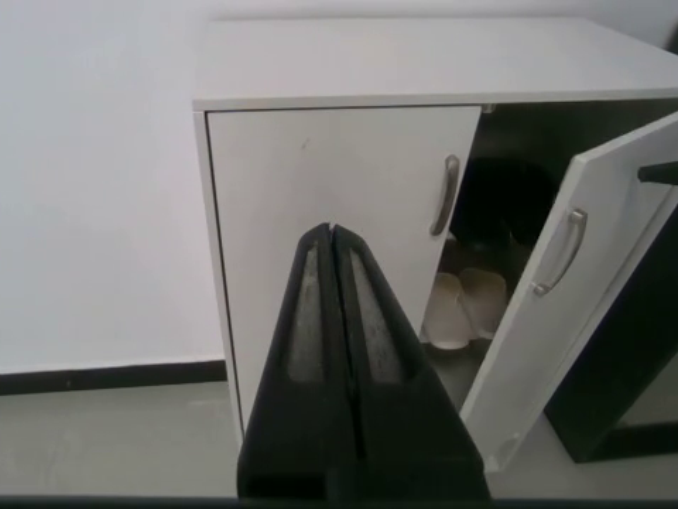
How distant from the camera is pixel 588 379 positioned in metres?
0.971

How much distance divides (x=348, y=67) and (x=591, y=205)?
0.283 metres

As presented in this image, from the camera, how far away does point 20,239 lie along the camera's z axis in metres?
0.769

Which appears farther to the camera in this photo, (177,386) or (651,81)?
(177,386)

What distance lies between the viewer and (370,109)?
431 mm

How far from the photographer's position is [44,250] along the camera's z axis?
791mm

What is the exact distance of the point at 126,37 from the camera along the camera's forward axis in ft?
2.034

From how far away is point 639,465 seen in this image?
3.558ft

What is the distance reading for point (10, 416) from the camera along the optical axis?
96.6 cm

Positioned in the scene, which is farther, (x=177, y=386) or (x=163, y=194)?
(x=177, y=386)

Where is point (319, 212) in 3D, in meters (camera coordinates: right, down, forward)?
(-0.022, -0.044, 0.489)

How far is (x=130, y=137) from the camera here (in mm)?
697

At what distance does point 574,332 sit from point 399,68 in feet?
1.564

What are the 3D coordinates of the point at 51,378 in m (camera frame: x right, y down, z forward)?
(-0.646, 0.278, 0.978)

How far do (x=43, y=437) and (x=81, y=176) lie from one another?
0.616 metres

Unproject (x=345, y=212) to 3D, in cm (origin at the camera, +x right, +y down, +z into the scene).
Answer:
(0.5, -4.4, 49.6)

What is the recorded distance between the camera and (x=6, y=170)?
69.4 cm

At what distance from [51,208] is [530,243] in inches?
29.55

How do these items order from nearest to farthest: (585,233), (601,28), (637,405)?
(585,233) < (601,28) < (637,405)

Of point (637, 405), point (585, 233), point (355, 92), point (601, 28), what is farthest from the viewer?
point (637, 405)

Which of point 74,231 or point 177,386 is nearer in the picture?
point 74,231

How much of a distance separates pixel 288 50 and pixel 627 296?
0.718 m

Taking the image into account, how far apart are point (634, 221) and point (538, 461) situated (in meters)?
0.693
